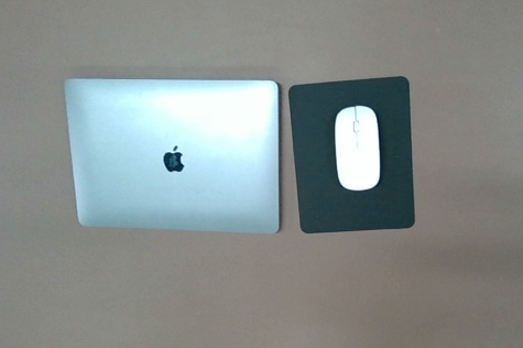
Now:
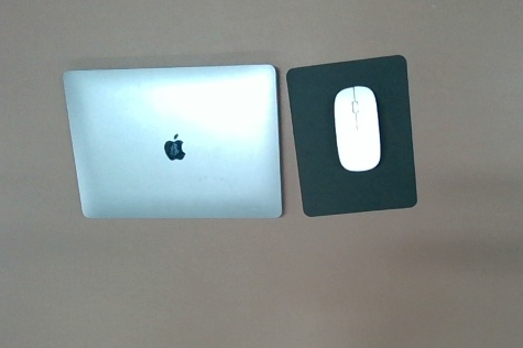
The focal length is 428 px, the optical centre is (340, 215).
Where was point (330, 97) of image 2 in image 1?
[332, 115]
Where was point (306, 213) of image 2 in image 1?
[303, 229]
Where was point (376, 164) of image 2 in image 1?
[374, 184]
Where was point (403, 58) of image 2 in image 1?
[405, 80]
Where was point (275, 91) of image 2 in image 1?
[277, 108]
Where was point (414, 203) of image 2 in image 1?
[412, 223]
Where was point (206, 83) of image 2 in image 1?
[208, 96]
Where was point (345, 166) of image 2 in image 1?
[343, 185]
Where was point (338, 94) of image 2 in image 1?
[339, 112]
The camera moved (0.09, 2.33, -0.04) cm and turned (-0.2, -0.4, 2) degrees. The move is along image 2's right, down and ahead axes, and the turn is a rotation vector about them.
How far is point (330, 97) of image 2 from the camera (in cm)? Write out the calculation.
Match in image 1: (332, 115)
Lens distortion: small
Corrected for the turn = (332, 115) rotated by (0.2, 0.4, -2) degrees = (331, 114)
Disparity in y = 114 - 97 = 17 px
Pixels from centre = 114 - 215 = -101 px
Depth = (focal length × move down - pixels from centre × move ahead) / disparity = (428 × 2.33 - (-101) × (-0.04)) / 17 = (997.24 - 4.04) / 17 = 993.2 / 17 = 58.4 cm
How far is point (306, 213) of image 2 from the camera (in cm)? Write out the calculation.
Match in image 1: (303, 229)
Lens distortion: small
Corrected for the turn = (303, 229) rotated by (0.2, 0.4, -2) degrees = (306, 229)
Disparity in y = 229 - 213 = 16 px
Pixels from centre = 229 - 215 = 14 px
Depth = (focal length × move down - pixels from centre × move ahead) / disparity = (428 × 2.33 - 14 × (-0.04)) / 16 = (997.24 - (-0.56)) / 16 = 997.8 / 16 = 62.4 cm
